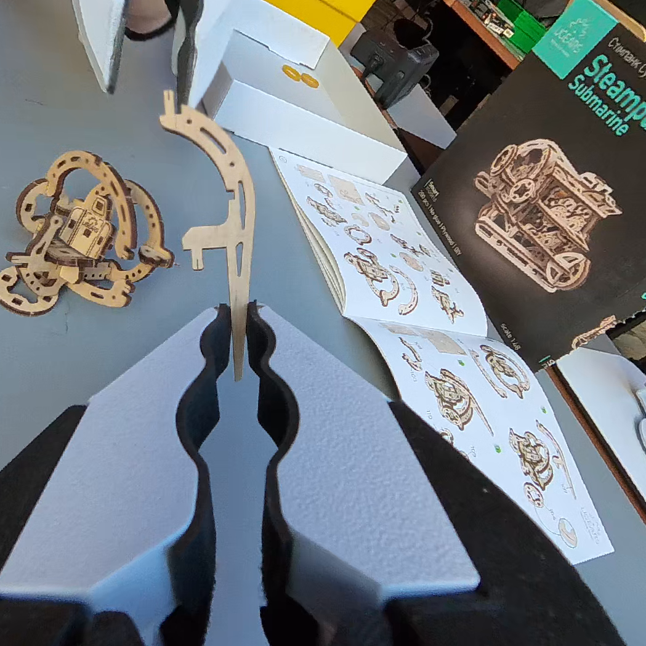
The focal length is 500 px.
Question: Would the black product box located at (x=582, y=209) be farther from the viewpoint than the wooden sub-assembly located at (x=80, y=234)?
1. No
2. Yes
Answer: 2. Yes

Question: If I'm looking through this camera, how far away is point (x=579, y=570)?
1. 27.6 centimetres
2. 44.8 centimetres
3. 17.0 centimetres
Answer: 1. 27.6 centimetres

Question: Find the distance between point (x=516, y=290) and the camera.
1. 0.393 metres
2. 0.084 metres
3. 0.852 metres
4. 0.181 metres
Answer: 1. 0.393 metres

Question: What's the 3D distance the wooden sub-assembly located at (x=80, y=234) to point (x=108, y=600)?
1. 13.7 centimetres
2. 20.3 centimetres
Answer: 1. 13.7 centimetres

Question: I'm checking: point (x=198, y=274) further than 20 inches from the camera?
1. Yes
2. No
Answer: 2. No

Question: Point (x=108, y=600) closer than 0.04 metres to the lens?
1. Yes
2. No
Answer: 2. No

